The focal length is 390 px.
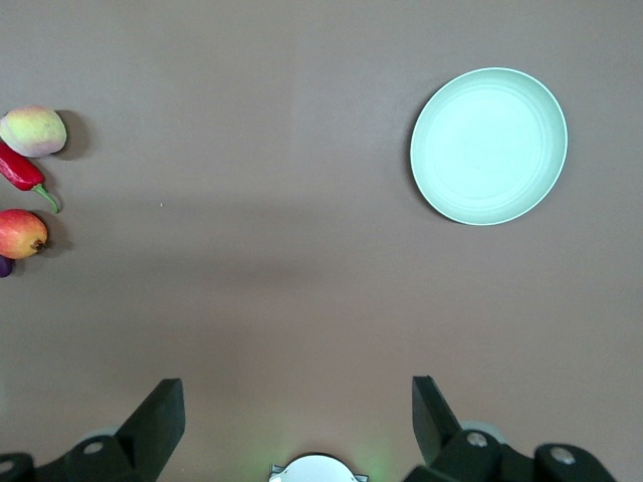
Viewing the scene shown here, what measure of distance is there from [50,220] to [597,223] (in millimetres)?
892

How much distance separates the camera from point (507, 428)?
692mm

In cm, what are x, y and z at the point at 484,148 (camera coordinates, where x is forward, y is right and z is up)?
(58.5, 24.3, 14.3)

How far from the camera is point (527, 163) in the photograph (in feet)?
1.918

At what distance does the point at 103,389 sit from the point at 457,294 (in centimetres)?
66.8

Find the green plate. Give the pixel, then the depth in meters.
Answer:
[489,146], 0.584 meters

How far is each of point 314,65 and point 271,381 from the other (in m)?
0.534

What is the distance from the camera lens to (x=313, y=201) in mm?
621

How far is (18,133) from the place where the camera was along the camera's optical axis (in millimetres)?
559

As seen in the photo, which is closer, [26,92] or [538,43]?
[538,43]

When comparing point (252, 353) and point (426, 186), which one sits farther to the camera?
point (252, 353)

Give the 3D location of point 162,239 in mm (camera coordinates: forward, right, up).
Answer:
(651, -271, 5)

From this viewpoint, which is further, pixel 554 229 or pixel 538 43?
pixel 554 229

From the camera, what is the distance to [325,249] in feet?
2.093

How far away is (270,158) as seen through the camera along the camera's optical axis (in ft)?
2.001

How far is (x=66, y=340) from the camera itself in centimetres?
70.6

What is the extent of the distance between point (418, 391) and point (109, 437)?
9.9 cm

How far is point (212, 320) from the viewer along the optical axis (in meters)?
0.679
